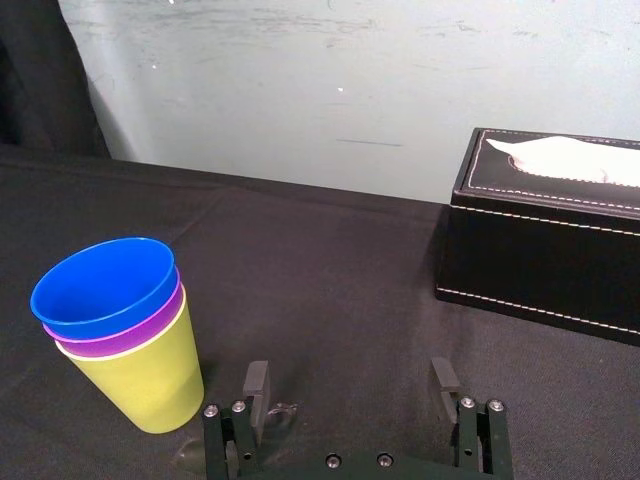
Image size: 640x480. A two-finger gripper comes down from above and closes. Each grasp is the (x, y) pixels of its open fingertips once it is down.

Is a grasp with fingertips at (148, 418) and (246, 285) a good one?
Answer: No

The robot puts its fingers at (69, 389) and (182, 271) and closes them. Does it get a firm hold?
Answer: Yes

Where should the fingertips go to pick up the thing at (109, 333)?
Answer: [[35, 363], [203, 283]]

